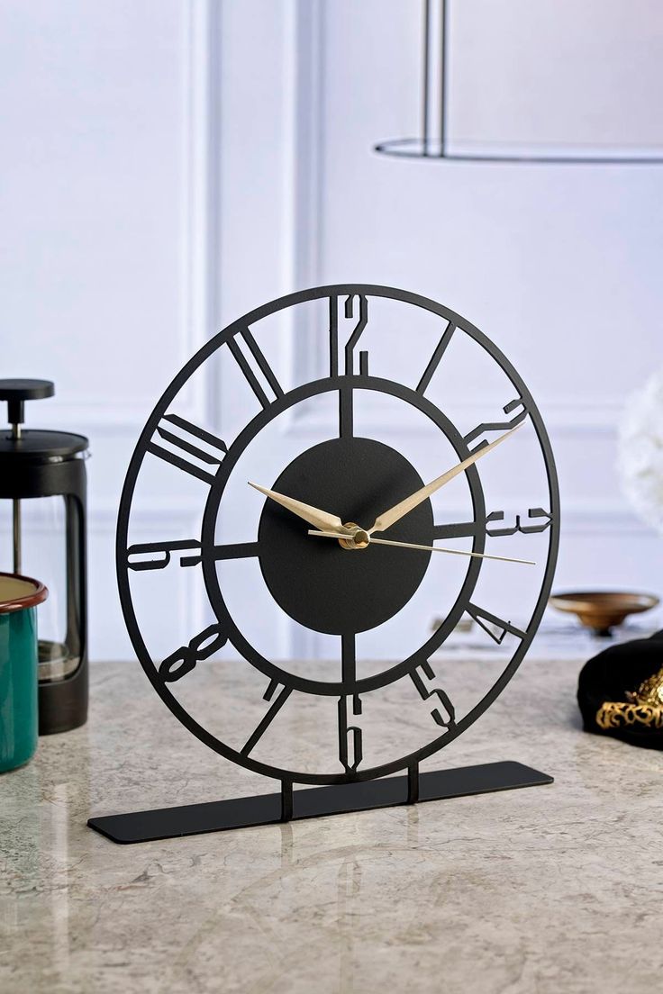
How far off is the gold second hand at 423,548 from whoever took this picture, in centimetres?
80.4

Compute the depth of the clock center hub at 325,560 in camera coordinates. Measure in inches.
31.2

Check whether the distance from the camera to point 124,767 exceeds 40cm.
Yes.

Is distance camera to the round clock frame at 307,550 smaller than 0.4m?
No.

